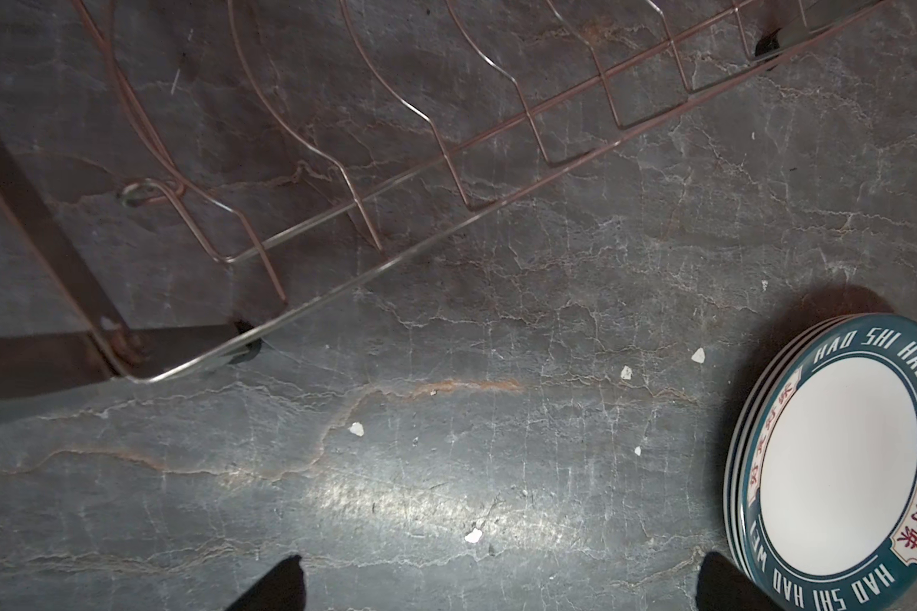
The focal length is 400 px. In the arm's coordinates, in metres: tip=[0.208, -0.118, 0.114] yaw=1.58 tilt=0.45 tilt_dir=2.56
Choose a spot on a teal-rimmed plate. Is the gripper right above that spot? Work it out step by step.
Teal-rimmed plate: pixel (853, 455)
Spot straight below the gripper: (440, 441)
Offset right in the image: about 0.268 m
Offset up in the image: about -0.027 m
Image right, in the arm's axes = (cos(yaw), sin(yaw)) = (cos(1.58), sin(1.58)) = (-0.009, 1.000)
Image up, in the arm's axes = (-sin(yaw), cos(yaw)) = (-1.000, -0.009)
Move = offset right * image right + offset up * image up = 0.268 * (-0.009, 1.000) + (-0.027) * (-1.000, -0.009) = (0.025, 0.268) m
Goal = tip + move = (0.208, -0.118) + (0.025, 0.268) = (0.233, 0.150) m
Length of the move = sqrt(0.025^2 + 0.268^2) = 0.269 m
Lined up (within 0.02 m)? 0.269 >= 0.02, so no
